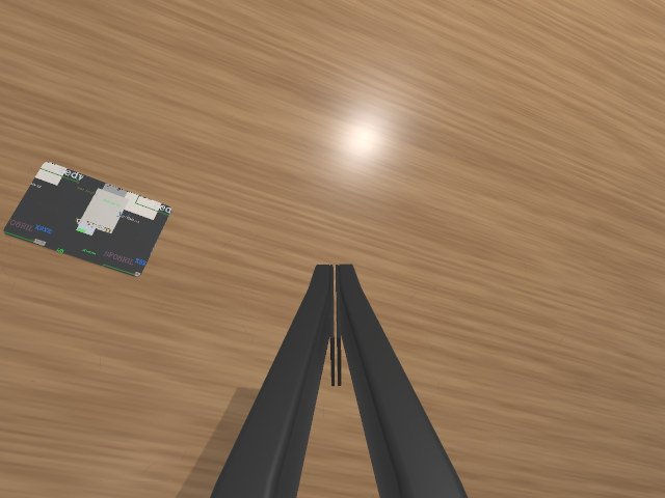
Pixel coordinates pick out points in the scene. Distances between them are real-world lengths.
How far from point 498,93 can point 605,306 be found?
0.234m

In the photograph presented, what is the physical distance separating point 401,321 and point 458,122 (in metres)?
0.193

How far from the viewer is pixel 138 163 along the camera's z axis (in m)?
0.189

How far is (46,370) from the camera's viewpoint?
16.4 centimetres

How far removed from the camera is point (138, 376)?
173 mm

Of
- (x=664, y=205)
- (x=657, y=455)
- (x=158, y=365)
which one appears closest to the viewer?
(x=158, y=365)

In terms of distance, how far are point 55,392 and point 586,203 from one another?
18.31 inches

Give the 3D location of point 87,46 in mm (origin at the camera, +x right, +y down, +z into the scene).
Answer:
(-180, -150, 192)

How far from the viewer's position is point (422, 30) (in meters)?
0.252

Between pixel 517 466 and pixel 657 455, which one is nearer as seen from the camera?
pixel 517 466

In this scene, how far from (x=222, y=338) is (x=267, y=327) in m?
0.032

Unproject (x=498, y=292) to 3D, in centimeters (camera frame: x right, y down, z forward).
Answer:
(14.8, 3.9, 23.3)

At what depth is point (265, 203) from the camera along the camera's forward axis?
0.666 ft

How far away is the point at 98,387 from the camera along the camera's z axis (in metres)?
0.168

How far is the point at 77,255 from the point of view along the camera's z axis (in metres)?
0.174

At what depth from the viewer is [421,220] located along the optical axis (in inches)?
8.94

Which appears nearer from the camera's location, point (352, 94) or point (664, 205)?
point (352, 94)
